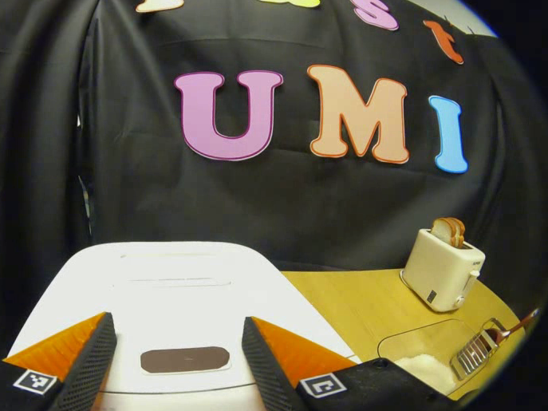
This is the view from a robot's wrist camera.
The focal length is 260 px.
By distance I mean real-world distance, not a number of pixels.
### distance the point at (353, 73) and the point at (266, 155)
43.5 centimetres

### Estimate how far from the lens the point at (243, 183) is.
71.3 centimetres

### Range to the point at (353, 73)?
69.5 centimetres

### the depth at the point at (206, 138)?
67.5 centimetres

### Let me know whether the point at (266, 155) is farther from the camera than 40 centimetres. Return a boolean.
true

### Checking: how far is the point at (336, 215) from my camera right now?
75.7 centimetres

